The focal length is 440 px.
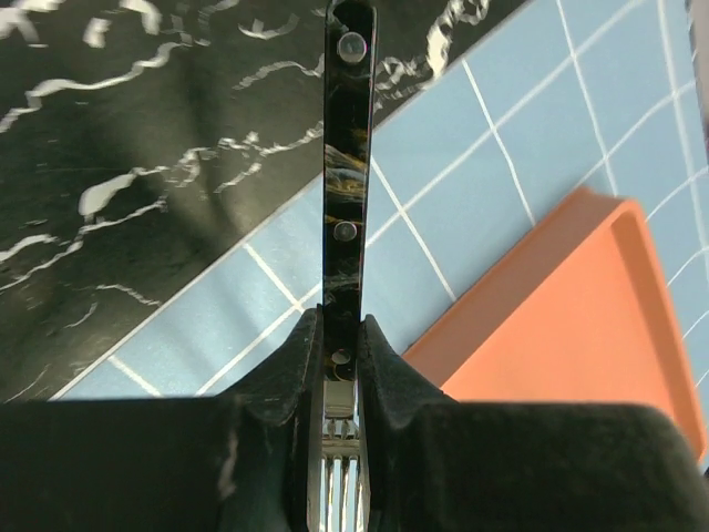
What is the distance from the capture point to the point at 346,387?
0.481 feet

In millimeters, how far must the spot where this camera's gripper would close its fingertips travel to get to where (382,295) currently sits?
115

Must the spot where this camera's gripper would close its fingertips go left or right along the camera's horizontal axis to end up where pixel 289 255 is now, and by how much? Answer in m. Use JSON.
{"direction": "left", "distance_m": 0.028}

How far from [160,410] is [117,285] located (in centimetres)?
18.7

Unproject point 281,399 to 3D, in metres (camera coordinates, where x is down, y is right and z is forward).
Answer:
(0.023, -0.012, 0.078)

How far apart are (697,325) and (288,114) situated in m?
0.470

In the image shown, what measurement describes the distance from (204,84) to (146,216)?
6.5 centimetres

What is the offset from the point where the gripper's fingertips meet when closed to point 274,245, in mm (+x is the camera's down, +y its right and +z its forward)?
(-31, -36, 76)

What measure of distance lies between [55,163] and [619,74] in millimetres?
357

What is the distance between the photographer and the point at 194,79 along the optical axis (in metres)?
0.192

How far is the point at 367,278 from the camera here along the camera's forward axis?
25.4cm

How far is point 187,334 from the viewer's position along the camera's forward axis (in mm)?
216

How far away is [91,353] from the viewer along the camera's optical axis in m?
0.198

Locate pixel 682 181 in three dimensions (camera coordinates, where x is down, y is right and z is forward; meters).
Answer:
(-0.076, 0.292, 0.372)

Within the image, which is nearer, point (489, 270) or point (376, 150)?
point (376, 150)

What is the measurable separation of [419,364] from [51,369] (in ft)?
0.632

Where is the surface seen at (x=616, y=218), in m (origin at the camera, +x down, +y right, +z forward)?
(-0.037, 0.197, 0.313)

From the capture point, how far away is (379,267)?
0.840 ft

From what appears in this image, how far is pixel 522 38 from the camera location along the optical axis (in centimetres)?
26.5

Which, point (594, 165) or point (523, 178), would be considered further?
point (594, 165)

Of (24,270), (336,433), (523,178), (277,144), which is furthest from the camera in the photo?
(523,178)

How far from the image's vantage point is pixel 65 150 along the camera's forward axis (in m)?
0.177

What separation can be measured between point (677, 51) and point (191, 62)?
1.180ft

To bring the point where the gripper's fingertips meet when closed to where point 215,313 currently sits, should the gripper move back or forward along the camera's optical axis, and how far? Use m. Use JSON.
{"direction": "forward", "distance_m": 0.070}

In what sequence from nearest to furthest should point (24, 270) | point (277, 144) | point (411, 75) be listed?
point (24, 270), point (277, 144), point (411, 75)

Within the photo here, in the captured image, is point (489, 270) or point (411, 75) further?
point (489, 270)

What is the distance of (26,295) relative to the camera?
0.182 meters
